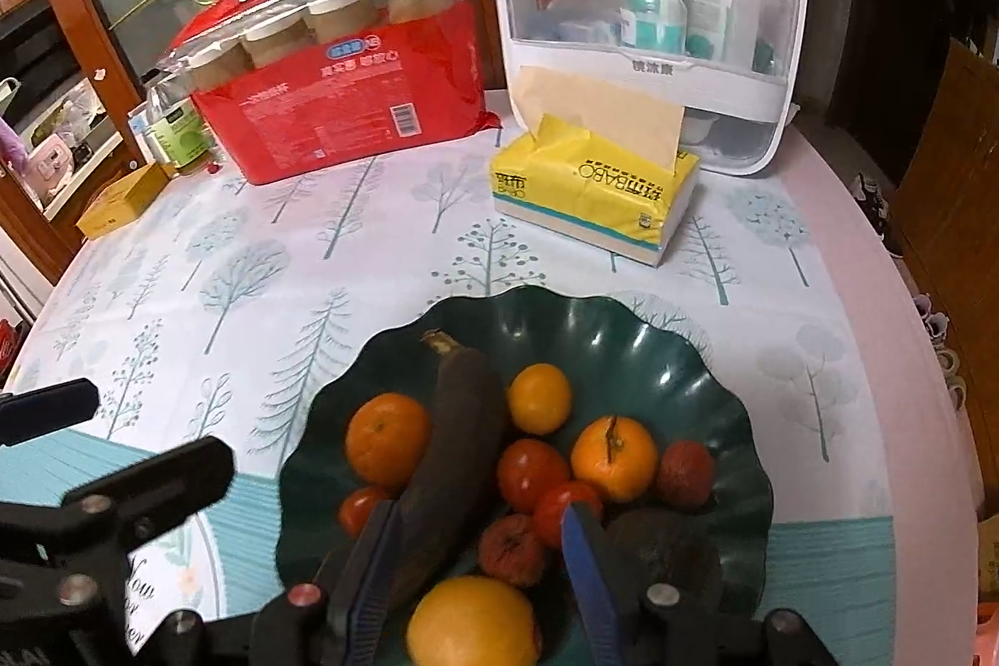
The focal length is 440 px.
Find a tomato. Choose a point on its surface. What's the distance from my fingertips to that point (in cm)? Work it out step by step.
Where the fingertips would meet: pixel (485, 517), depth ≈ 12.9 cm
Tomato: pixel (529, 468), depth ≈ 18.3 cm
Ahead = object depth - fingertip depth = 18.3 - 12.9 = 5.4 cm
Right of the fingertips ≈ 1.9 cm
Down from the fingertips ≈ -0.6 cm
Total distance = √(ahead² + right² + down²) = √(5.4² + 1.9² + (-0.6)²) = 5.8 cm
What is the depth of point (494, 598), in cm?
14.8
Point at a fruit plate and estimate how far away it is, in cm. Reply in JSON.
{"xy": [623, 366], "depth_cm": 22.2}
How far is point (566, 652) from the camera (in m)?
0.17
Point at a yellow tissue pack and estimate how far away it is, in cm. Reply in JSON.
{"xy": [560, 177], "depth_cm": 25.5}
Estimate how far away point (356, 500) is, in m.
0.20
